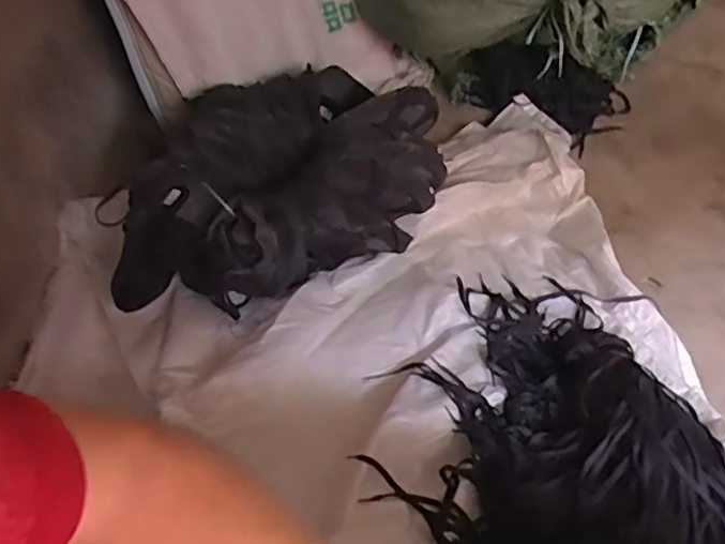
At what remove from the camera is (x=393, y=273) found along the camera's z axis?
3.757 feet

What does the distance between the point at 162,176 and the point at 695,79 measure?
1.211 metres

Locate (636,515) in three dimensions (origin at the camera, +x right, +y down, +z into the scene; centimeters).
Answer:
(28.8, 25.7, 72.5)

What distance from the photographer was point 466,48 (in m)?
1.410

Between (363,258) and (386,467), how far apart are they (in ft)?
1.282

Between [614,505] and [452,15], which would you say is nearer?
[614,505]

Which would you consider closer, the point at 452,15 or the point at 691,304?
the point at 691,304

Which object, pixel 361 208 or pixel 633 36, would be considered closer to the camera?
pixel 361 208

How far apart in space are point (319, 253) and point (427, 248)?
22.4 cm

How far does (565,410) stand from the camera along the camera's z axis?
880 millimetres

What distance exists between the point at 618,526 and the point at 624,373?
202 mm

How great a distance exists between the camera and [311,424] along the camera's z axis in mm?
877

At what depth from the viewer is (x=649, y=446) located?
0.765 m

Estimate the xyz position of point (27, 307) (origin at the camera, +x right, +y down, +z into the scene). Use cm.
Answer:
(-53.6, 5.7, 104.0)

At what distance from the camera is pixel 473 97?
148.7 cm

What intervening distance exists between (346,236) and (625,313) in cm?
43.9

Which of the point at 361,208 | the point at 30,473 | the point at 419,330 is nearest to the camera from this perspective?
the point at 30,473

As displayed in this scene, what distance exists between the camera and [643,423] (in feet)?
2.589

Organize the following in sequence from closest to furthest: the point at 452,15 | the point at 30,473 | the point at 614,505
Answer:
the point at 30,473 < the point at 614,505 < the point at 452,15

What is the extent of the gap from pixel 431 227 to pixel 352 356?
331mm

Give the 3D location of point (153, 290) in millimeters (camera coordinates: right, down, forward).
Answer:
(-322, 29, 1013)

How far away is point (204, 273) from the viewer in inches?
42.20

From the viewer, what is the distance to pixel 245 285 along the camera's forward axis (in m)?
1.089
